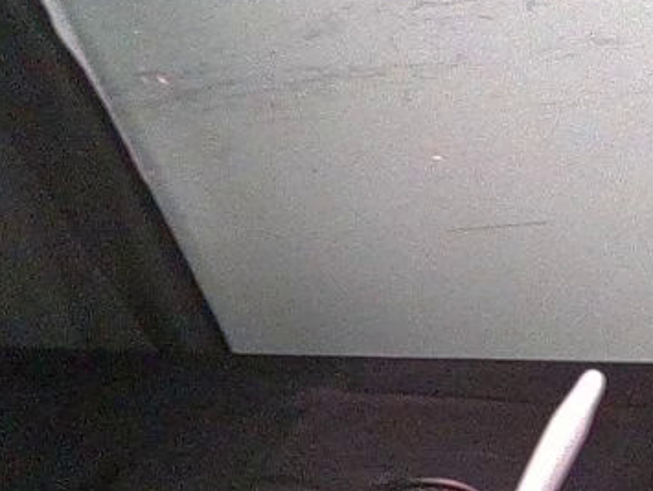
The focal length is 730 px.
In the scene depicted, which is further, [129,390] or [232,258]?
[232,258]

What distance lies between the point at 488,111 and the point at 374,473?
0.43m

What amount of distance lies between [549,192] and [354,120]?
0.23 metres

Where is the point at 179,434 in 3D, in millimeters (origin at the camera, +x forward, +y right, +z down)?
(570, -114, 148)

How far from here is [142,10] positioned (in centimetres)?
88.1

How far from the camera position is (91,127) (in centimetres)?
94.6

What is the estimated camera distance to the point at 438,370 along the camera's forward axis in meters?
0.53

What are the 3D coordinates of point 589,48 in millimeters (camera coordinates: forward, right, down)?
(671, 247, -185)

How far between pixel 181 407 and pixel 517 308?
1.440 feet

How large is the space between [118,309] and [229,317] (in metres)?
0.16

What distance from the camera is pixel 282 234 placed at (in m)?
0.97

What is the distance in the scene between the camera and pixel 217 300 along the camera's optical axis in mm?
1092

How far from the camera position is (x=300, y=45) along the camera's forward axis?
0.81 meters

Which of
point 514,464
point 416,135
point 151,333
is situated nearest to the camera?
point 514,464

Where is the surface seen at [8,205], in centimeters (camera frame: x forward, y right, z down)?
(94.8, -39.1, -4.8)

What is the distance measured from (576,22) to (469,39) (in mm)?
105

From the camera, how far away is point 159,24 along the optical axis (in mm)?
882

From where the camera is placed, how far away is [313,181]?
897 millimetres

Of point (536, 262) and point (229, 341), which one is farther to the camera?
point (229, 341)

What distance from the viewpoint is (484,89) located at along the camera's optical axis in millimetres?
738

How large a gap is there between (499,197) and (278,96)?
0.913 ft

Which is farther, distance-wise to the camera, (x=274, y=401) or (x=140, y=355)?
(x=140, y=355)

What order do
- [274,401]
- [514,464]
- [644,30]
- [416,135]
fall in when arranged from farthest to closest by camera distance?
[416,135] → [644,30] → [274,401] → [514,464]
